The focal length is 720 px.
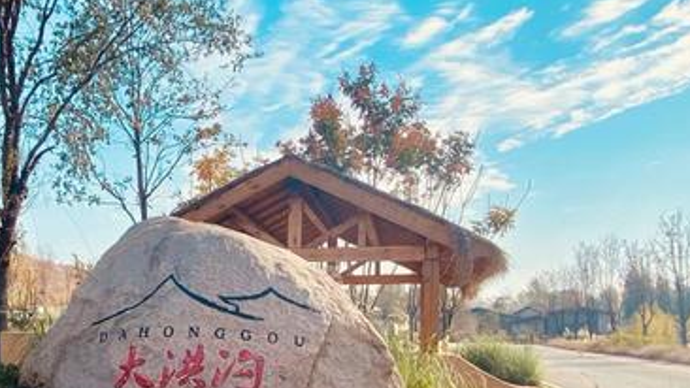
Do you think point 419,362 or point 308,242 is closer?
point 419,362

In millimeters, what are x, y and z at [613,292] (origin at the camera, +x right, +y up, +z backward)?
(23293, -8578, -60328)

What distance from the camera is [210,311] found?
556 centimetres

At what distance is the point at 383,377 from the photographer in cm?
561

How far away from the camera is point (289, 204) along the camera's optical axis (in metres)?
12.3

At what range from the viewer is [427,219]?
411 inches

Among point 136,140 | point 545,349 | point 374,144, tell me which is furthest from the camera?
point 545,349

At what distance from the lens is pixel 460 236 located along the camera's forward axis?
33.5 ft

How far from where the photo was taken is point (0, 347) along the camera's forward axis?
11.3m

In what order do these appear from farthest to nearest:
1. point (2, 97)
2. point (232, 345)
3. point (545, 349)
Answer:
point (545, 349)
point (2, 97)
point (232, 345)

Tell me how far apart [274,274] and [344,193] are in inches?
200

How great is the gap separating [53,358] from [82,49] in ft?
29.7

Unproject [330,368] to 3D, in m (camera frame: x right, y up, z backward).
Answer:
(-0.10, -1.34, -5.48)

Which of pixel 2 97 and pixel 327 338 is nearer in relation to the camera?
pixel 327 338

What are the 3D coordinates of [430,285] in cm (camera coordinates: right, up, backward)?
(131, -139, -1075)

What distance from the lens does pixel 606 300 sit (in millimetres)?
61070

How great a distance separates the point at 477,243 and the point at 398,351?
359 cm

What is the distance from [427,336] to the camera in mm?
10103

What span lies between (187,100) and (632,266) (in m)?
42.5

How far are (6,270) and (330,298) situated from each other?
9226mm

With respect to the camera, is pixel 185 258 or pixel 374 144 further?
pixel 374 144

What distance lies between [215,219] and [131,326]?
21.9ft

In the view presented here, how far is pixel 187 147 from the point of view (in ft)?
63.2
